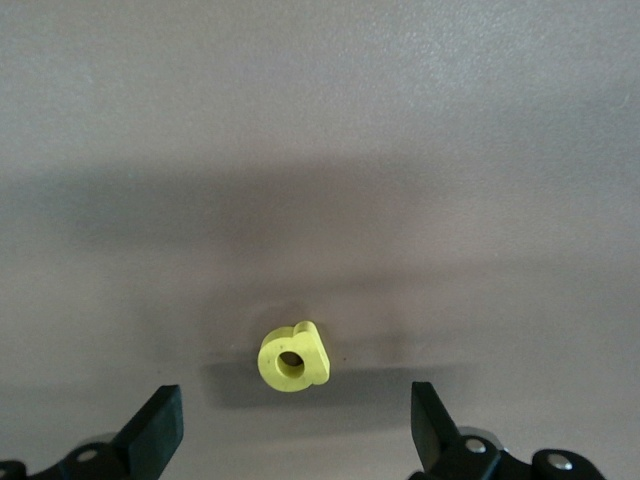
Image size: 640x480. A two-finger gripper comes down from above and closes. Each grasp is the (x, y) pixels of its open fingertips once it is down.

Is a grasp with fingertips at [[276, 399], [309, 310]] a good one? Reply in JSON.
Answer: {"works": false, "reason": "slips"}

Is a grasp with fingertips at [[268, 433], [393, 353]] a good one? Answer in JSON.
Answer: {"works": false, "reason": "misses"}

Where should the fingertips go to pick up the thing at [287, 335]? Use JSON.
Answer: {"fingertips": [[235, 373], [351, 340]]}

